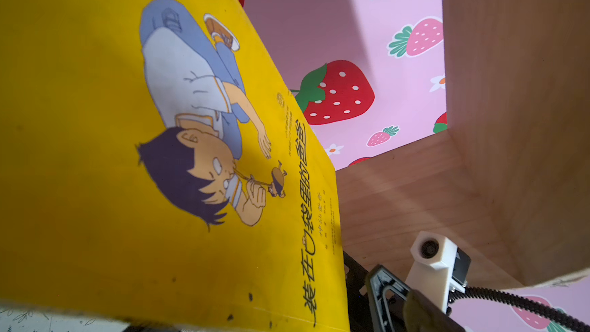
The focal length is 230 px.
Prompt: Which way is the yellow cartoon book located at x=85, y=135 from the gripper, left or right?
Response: Hmm, left.

